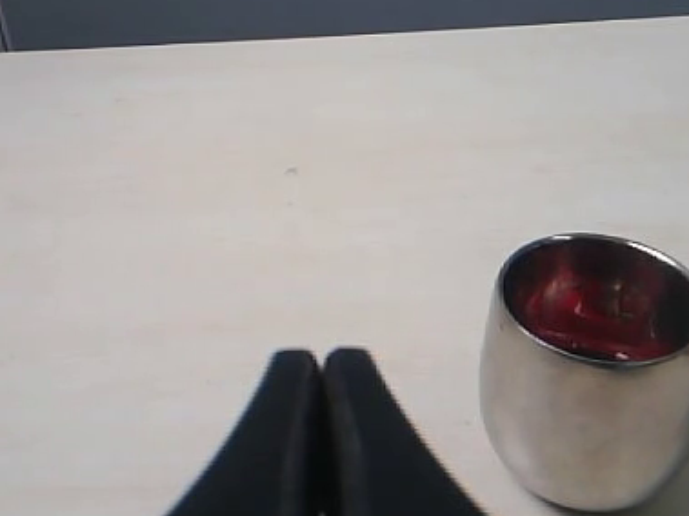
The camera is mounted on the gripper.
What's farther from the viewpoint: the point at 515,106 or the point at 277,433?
The point at 515,106
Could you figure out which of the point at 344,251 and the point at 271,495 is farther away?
The point at 344,251
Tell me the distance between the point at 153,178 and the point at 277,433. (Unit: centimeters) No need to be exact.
Approx. 47 centimetres
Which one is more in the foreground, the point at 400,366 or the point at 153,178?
The point at 400,366
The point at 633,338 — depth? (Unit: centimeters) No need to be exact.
Approx. 37 centimetres
